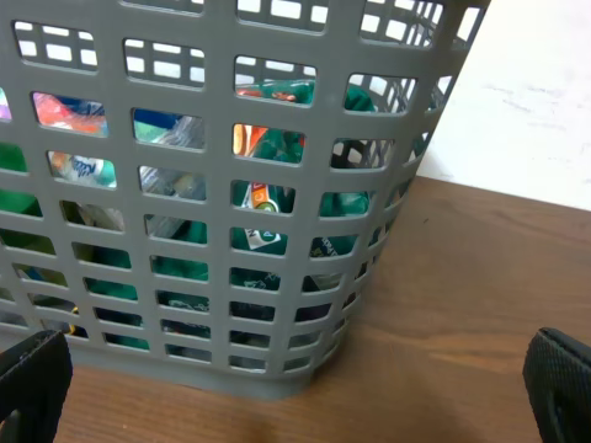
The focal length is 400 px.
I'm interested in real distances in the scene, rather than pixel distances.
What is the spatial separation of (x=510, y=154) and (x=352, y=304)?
1.495 ft

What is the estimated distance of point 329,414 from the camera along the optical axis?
0.843 ft

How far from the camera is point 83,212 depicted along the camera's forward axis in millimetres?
183

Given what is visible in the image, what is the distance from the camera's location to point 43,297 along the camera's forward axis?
8.79 inches

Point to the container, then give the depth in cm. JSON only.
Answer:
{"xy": [224, 30], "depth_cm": 11.8}

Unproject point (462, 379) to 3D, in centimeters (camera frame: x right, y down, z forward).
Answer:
(12.4, 11.7, 29.1)

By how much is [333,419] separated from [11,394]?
21.5cm

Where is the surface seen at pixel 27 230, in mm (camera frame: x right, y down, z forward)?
(-119, 4, 179)

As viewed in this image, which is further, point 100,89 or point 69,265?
point 69,265

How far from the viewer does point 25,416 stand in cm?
8.3

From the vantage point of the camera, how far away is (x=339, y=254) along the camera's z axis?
0.195 m

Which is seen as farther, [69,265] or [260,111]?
[69,265]

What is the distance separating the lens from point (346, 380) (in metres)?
0.280

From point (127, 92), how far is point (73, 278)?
109mm

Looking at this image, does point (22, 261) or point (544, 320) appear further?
point (544, 320)

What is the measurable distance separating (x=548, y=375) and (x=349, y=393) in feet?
0.670

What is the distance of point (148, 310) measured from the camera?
207 mm

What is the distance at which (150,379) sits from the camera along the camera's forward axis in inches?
10.34
